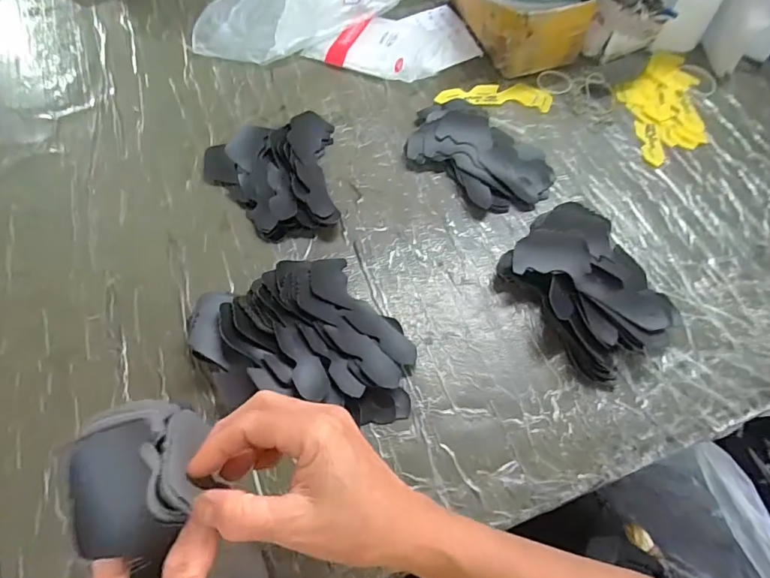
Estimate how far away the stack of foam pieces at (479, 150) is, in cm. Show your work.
Edges: (417, 113), (546, 197)
Actual size: about 18.0 cm
Size in the image = sqrt((546 - 417)^2 + (197 - 113)^2) = 154 px
Focal length: about 480 px
Distance from the camera = focal length * actual size / size in the image = 480 * 18.0 / 154 = 56.1 cm
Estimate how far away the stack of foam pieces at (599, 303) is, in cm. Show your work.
Edges: (542, 213), (658, 349)
Actual size: about 17.2 cm
Size in the image = sqrt((658 - 542)^2 + (349 - 213)^2) = 179 px
Distance from the camera = focal length * actual size / size in the image = 480 * 17.2 / 179 = 46.1 cm
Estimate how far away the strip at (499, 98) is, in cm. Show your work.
Edges: (442, 90), (553, 100)
Actual size: about 14.4 cm
Size in the image = sqrt((553 - 442)^2 + (100 - 90)^2) = 111 px
Distance from the camera = focal length * actual size / size in the image = 480 * 14.4 / 111 = 62.3 cm
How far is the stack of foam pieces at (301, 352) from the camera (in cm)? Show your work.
Edges: (187, 343), (414, 345)
Actual size: about 20.9 cm
Size in the image = sqrt((414 - 187)^2 + (345 - 343)^2) = 227 px
Distance from the camera = focal length * actual size / size in the image = 480 * 20.9 / 227 = 44.2 cm
